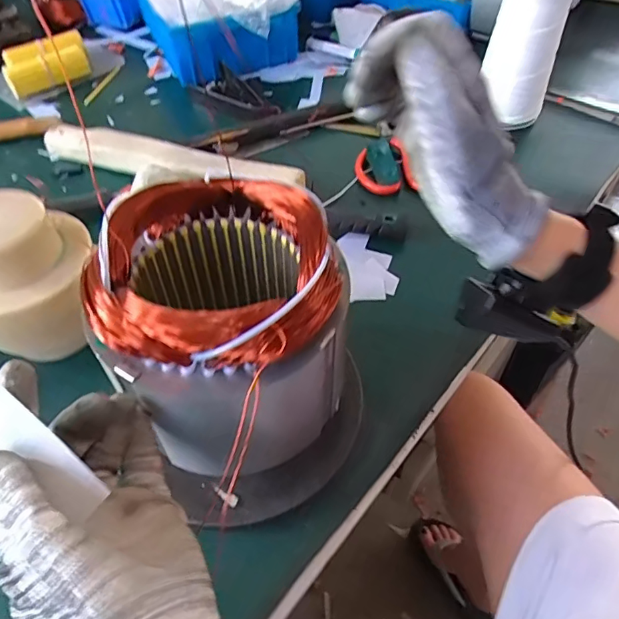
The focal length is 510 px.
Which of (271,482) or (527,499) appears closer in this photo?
(271,482)

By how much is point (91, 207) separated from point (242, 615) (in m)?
0.429

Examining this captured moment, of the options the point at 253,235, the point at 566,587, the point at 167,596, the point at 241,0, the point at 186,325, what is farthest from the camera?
the point at 241,0

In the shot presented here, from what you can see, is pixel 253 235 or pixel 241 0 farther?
pixel 241 0

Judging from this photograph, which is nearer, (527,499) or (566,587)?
(566,587)

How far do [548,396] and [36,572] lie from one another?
3.732 ft

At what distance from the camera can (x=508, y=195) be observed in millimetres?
280

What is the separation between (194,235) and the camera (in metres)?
0.343

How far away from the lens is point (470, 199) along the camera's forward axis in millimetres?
275

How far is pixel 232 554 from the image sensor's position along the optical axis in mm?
340

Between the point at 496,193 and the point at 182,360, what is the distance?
0.188 m

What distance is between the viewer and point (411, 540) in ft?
3.347

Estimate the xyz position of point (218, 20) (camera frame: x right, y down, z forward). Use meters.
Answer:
(-0.115, -0.366, 0.650)

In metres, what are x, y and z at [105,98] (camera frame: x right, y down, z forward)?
(-0.286, -0.295, 0.720)

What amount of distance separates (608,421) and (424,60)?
1114mm

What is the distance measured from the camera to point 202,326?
0.257 m

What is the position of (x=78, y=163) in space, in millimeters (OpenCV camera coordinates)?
(-276, -174, 612)

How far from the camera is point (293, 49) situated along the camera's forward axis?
0.736m

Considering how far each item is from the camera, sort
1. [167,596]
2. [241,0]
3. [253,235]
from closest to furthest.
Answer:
[167,596], [253,235], [241,0]

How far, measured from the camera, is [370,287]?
490 mm

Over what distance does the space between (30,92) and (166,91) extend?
182 millimetres

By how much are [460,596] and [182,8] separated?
1.027m

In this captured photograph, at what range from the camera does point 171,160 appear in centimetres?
57.6
